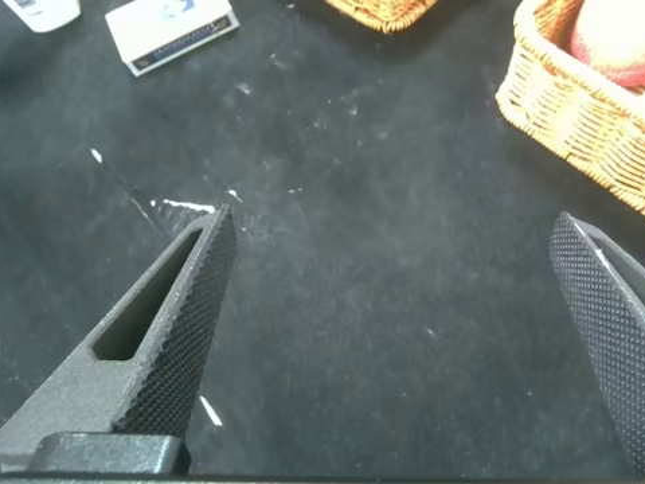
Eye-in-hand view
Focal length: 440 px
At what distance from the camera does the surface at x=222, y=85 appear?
I'd say 35.6 cm.
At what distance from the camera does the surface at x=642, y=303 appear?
I'd say 8.5 cm.
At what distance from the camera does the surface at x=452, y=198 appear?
I'd say 27.8 cm.
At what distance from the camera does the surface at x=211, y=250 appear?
I'd say 11.0 cm.
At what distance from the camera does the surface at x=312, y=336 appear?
I'd say 26.4 cm.
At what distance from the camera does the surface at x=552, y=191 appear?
I'd say 26.6 cm.
